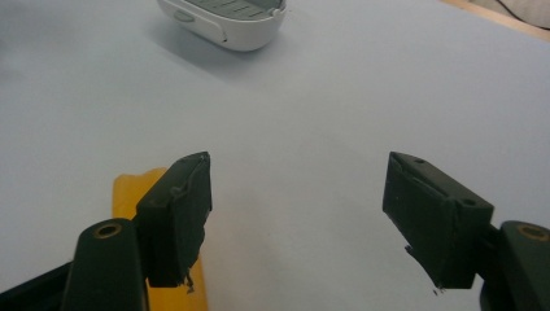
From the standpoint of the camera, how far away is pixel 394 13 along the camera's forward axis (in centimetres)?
32.8

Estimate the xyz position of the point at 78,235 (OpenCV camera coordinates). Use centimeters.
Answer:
(-13.9, 5.7, 19.8)

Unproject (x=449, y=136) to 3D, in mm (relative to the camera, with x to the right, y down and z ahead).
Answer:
(153, -16, 246)

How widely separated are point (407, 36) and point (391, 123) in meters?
0.12

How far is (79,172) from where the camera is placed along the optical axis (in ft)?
0.73

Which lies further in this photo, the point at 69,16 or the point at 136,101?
the point at 69,16

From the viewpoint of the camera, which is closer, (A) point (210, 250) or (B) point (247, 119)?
(A) point (210, 250)

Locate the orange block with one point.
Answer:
[134,188]

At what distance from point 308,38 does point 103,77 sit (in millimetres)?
211

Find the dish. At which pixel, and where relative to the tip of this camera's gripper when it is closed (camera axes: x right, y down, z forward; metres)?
[223,20], offset (-0.053, -0.123, 0.130)

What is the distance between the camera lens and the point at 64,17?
0.31m

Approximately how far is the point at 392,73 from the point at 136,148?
0.816 ft

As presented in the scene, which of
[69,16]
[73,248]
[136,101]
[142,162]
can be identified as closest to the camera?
[73,248]

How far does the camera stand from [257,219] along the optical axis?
20.6 centimetres

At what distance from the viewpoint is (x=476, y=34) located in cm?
31.4

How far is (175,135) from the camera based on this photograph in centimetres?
24.0

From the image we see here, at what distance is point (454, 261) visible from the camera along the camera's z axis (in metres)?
0.07

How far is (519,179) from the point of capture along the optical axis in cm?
22.7

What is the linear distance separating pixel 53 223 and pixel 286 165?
176 mm
